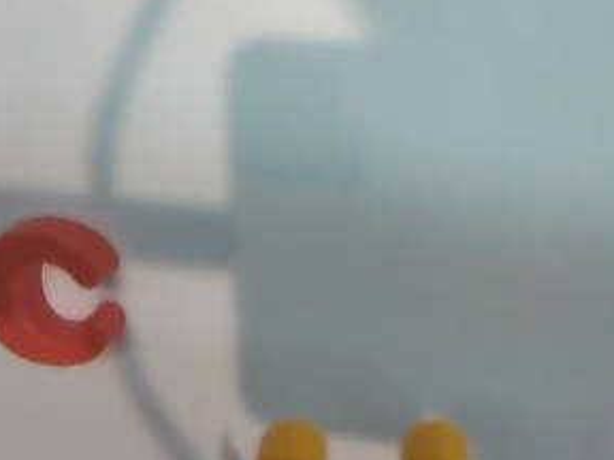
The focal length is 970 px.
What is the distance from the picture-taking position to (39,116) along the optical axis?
0.154m

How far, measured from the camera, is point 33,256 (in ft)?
0.529

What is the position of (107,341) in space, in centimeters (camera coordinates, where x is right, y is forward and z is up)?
(-3.1, 16.4, -1.7)

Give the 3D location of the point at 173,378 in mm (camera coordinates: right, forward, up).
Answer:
(-21, 166, -24)

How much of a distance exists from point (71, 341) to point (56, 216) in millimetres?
21

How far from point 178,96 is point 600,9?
2.46 inches

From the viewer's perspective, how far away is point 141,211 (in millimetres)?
155

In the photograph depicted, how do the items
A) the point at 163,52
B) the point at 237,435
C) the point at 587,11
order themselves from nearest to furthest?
the point at 587,11, the point at 163,52, the point at 237,435

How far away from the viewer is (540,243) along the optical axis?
13.7 cm

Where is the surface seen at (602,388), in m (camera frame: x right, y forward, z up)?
(0.044, 0.143, -0.024)

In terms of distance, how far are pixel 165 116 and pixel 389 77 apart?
3.5 centimetres

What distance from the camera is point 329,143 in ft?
0.462

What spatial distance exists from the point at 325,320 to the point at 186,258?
24mm

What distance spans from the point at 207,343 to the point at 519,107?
64 millimetres

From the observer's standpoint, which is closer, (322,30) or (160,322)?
(322,30)

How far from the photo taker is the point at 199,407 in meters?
0.166

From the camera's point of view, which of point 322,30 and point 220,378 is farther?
point 220,378

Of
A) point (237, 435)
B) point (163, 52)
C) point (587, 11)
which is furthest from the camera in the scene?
point (237, 435)

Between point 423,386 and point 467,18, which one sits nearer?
point 467,18

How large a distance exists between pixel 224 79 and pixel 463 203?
1.53 inches

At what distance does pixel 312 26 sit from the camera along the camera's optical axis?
5.30 inches

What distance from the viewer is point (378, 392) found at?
0.507 feet

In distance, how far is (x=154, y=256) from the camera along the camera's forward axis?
0.158 meters
